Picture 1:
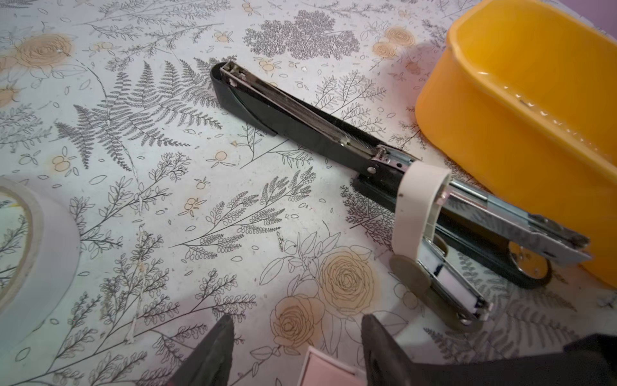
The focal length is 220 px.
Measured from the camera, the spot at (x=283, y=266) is 14cm away.
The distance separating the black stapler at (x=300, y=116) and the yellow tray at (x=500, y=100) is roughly 13cm.
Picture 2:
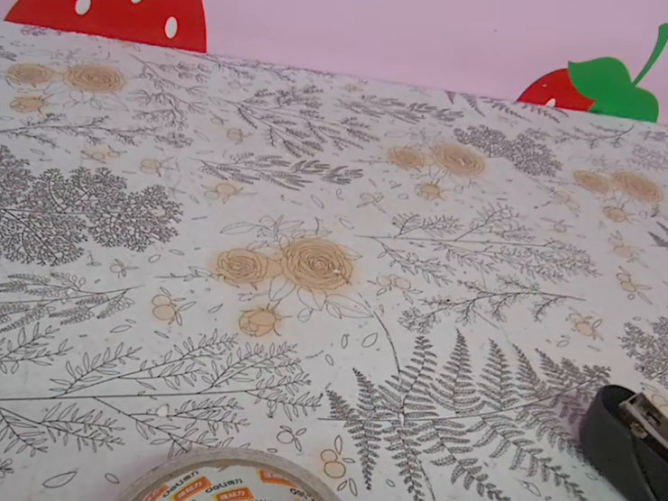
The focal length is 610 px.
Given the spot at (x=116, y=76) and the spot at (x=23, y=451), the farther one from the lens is the spot at (x=116, y=76).
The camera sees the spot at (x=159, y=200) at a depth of 35cm.
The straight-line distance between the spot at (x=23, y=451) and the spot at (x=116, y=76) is 30cm.
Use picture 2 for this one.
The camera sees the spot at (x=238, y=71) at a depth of 50cm.
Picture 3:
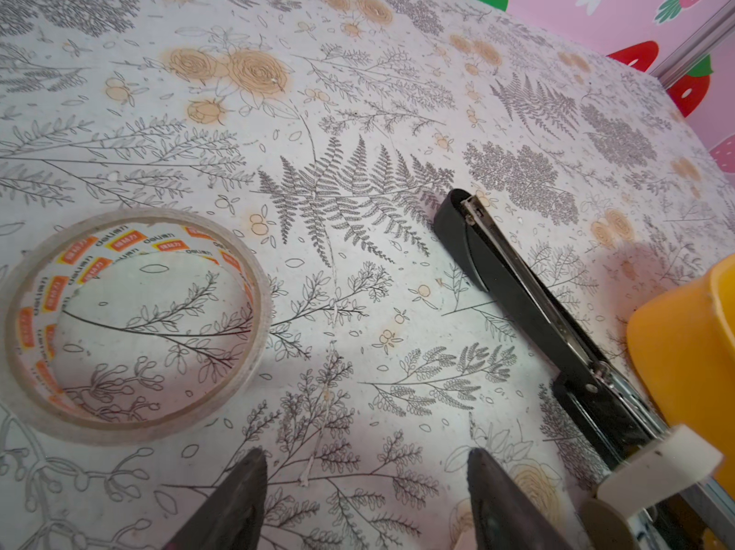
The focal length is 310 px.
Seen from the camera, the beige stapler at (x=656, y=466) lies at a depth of 14cm.
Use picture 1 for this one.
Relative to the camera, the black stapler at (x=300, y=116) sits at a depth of 16cm.
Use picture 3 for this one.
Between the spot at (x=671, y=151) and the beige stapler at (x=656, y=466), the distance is 53cm.
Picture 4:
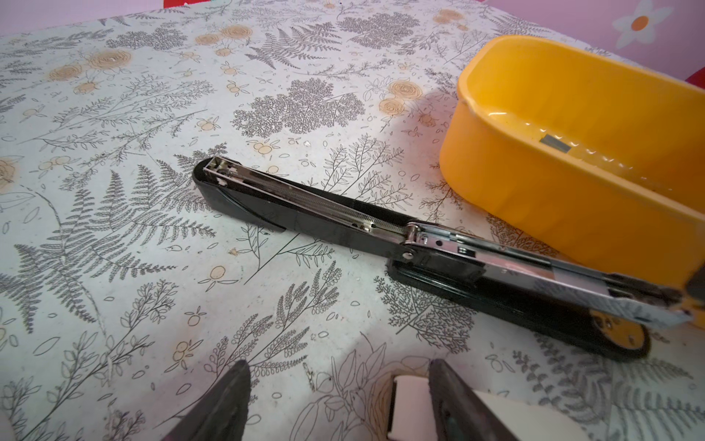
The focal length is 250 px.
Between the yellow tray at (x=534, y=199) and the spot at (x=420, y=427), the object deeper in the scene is the yellow tray at (x=534, y=199).
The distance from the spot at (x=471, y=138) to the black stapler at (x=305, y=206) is 12cm.
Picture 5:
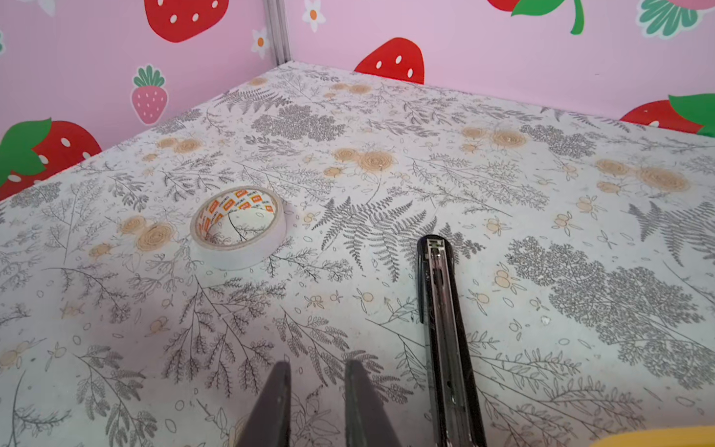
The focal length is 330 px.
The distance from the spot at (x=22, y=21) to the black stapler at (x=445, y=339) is 62cm.
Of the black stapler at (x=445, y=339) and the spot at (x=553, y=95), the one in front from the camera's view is the black stapler at (x=445, y=339).
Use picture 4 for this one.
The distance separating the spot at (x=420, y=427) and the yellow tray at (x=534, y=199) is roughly 14cm.
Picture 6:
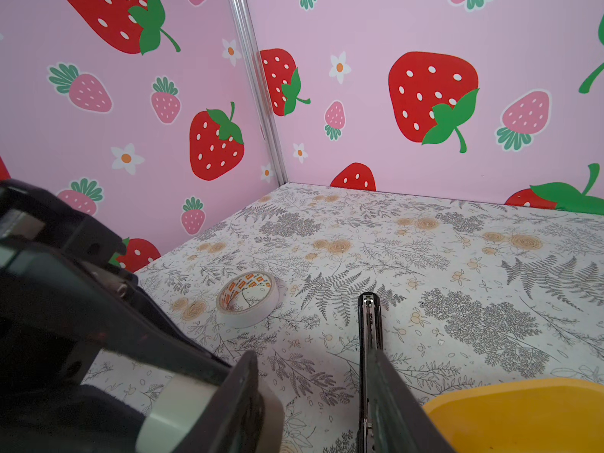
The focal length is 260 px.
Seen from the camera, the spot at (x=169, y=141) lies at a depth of 65cm.
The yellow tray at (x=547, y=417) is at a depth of 17cm.
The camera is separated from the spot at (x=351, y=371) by 28cm.
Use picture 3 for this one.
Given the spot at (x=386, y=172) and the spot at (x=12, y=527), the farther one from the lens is the spot at (x=386, y=172).
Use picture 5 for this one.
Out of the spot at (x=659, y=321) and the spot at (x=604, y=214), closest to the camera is the spot at (x=659, y=321).
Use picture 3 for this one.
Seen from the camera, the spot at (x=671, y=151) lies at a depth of 47cm.
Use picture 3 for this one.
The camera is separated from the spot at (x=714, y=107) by 58cm.
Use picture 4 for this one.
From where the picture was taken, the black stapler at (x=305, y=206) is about 15cm away.
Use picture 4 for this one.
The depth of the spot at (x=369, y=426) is 12cm.
